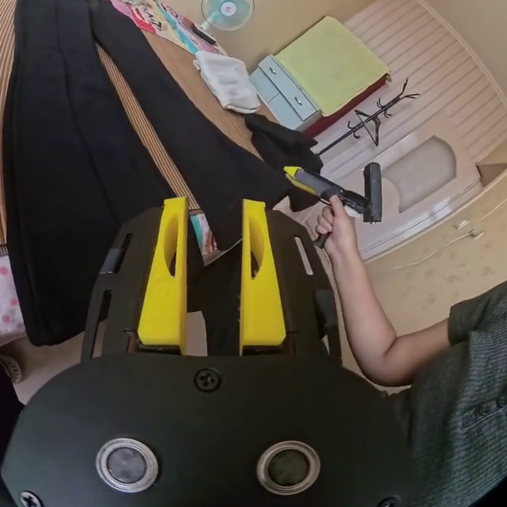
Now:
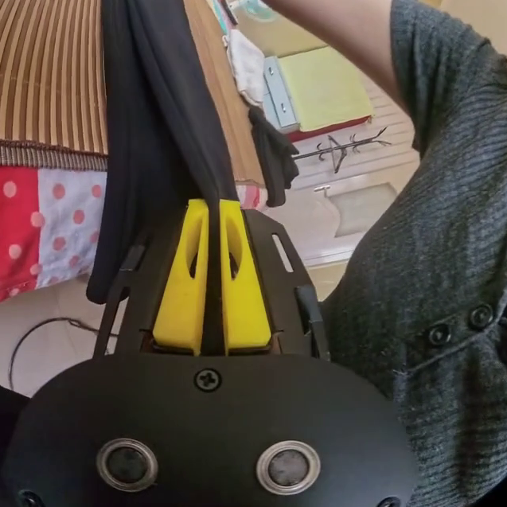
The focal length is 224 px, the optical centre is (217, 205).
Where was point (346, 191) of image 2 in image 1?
[395, 160]
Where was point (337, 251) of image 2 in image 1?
[406, 228]
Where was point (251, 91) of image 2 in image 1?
[240, 101]
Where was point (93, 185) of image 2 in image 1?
[0, 267]
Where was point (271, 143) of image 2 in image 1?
[277, 144]
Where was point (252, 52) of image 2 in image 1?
[226, 64]
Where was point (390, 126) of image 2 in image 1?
[411, 77]
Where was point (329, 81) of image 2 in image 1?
[333, 56]
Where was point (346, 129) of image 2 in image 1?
[369, 97]
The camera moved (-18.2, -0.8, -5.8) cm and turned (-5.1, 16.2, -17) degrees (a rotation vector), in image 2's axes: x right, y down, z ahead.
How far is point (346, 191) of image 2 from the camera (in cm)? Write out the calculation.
Match in image 1: (395, 160)
Lens distortion: too large to triangulate
Depth by eye ≈ 272.2 cm
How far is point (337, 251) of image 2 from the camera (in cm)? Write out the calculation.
Match in image 1: (406, 228)
Lens distortion: too large to triangulate
Depth by eye ≈ 278.3 cm
